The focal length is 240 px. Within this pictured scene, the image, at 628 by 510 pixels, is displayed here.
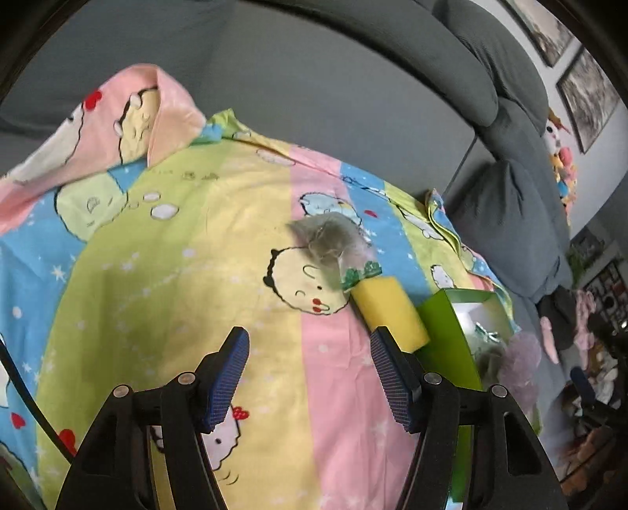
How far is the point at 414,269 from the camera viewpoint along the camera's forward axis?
1.236ft

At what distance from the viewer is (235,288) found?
0.721ft

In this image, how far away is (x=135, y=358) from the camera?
0.139 meters

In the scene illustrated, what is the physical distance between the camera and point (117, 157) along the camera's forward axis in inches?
8.69

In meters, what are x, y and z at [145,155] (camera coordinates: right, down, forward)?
(-0.256, -0.175, 0.280)

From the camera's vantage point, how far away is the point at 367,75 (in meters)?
0.402

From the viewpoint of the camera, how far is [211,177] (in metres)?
0.304

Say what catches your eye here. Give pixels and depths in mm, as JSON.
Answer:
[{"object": "striped cartoon-print cloth", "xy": [188, 275], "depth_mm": 204}, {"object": "yellow rectangular sponge", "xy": [388, 310], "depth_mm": 239}]

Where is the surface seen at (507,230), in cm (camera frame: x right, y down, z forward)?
(55.5, -10.8, 51.0)

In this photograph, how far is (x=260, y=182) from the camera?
0.347 m

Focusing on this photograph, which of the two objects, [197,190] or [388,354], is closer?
[388,354]

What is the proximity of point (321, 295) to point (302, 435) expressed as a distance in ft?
0.473

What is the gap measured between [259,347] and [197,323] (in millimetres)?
56

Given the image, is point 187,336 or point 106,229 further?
point 106,229

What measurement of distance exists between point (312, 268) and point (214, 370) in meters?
0.208

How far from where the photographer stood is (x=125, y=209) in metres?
0.221

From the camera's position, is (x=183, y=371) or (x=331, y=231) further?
(x=331, y=231)

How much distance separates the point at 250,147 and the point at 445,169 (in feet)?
1.747
